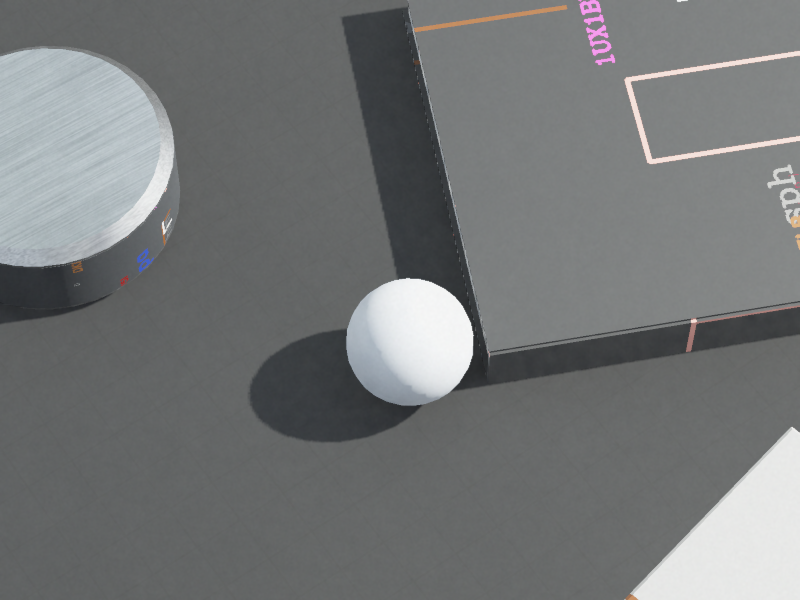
Based on this photo, what's the distance between the ball near 409,342 and the spot at 421,260? -> 0.064 m
Based on this photo, what's the distance between the spot at 582,318 and the spot at 425,79? -> 0.114 m
Based on this photo, what's the distance between the spot at 691,73 and the spot at 51,74? -> 0.211 m
